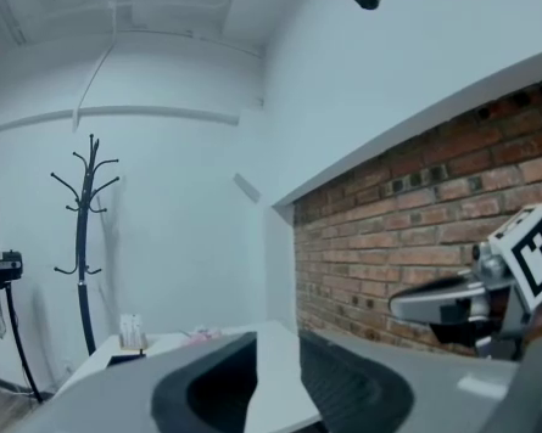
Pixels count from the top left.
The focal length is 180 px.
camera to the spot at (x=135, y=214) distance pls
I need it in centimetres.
Estimated at 96.3 cm.
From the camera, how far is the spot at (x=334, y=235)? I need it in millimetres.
Looks like 795 mm.
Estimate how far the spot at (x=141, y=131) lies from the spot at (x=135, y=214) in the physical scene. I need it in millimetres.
Close to 570 mm.
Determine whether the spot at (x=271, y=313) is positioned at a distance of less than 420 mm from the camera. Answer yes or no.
No.
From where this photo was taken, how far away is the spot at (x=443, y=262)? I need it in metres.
Approximately 0.360 m.
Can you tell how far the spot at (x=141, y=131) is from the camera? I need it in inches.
That's 41.8 in.
